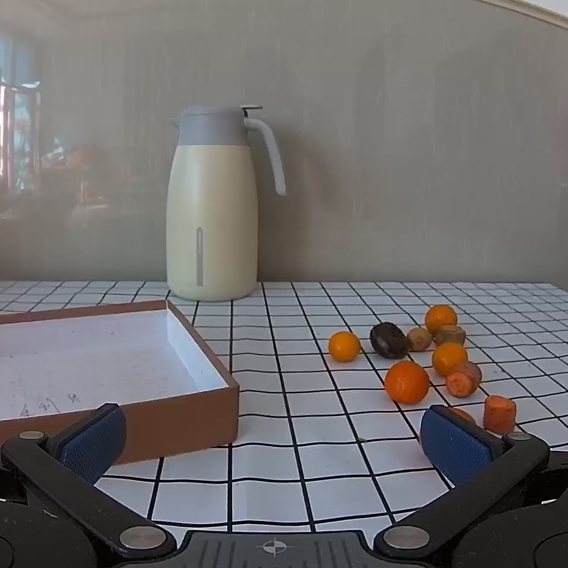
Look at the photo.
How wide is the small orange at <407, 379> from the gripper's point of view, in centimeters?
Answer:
3.7
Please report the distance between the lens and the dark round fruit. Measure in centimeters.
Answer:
45.5
